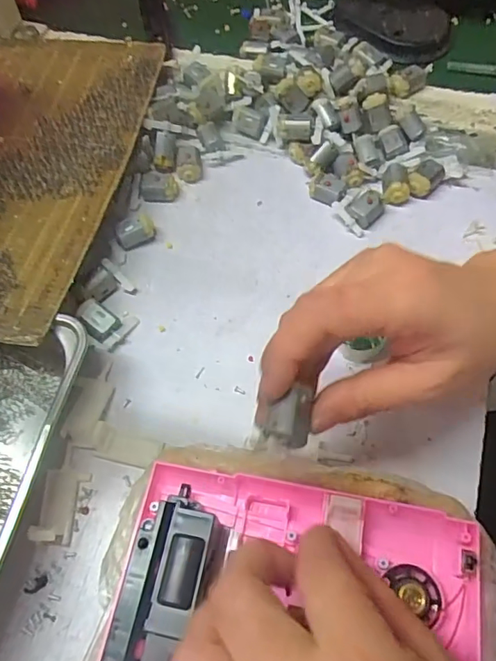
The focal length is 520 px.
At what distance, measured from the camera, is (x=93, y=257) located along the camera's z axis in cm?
36.9

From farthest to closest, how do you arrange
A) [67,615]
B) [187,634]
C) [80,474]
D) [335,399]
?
[80,474]
[67,615]
[335,399]
[187,634]

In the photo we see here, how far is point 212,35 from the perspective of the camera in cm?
50.5

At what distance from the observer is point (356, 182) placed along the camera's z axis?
1.324ft

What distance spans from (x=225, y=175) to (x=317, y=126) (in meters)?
0.083

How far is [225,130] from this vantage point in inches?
17.50

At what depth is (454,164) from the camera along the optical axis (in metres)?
0.414

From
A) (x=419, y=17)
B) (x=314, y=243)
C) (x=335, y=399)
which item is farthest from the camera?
(x=419, y=17)

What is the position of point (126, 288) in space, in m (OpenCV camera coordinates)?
(-0.087, -0.030, 0.369)

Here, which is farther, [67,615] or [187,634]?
[67,615]

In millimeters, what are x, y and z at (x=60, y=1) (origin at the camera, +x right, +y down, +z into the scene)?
(-192, -338, 530)

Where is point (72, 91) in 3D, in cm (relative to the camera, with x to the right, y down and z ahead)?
(-14.2, -19.3, 41.7)

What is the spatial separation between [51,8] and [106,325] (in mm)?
395

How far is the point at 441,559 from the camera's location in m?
0.243

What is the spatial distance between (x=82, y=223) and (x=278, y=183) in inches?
6.33

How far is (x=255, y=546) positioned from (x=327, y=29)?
46.2 centimetres

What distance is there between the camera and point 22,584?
280mm

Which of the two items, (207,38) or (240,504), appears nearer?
(240,504)

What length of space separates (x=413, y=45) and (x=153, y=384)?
38.7 cm

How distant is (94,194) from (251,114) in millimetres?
153

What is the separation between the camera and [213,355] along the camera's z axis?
0.344 m

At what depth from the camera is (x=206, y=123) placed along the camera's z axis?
42.5 cm

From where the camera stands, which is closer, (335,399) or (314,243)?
(335,399)
